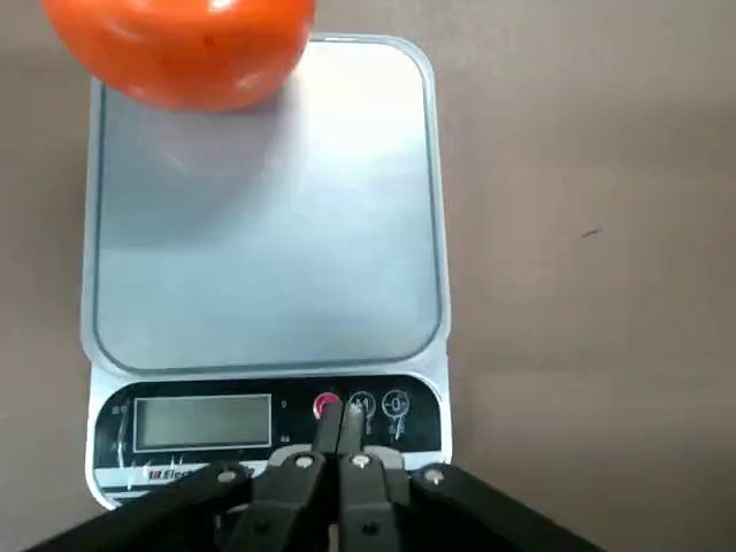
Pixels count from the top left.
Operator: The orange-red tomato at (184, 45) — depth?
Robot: That's 12.8 centimeters.
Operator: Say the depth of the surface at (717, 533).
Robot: Approximately 21.9 centimeters.
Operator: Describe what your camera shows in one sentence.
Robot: My black gripper is over the control panel of a silver digital scale on a brown surface, with a shiny orange-red tomato at the far end of the scale.
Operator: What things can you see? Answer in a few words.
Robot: Digital scale, orange-red tomato, black gripper, brown surface
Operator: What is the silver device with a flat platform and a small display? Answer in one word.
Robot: Scale
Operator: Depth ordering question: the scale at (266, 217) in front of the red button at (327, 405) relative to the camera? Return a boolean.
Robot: false
